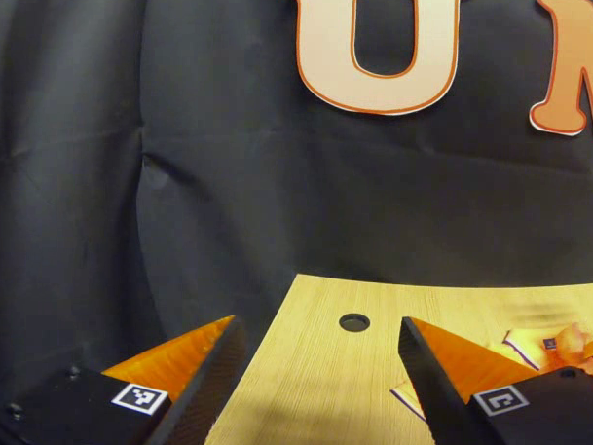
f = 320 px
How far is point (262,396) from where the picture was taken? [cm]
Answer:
36.2
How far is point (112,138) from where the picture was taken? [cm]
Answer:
46.8
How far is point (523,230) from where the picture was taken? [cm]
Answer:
47.3
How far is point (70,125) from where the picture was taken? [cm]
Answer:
38.4
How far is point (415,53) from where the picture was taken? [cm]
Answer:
40.9
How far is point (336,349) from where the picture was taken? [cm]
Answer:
45.2
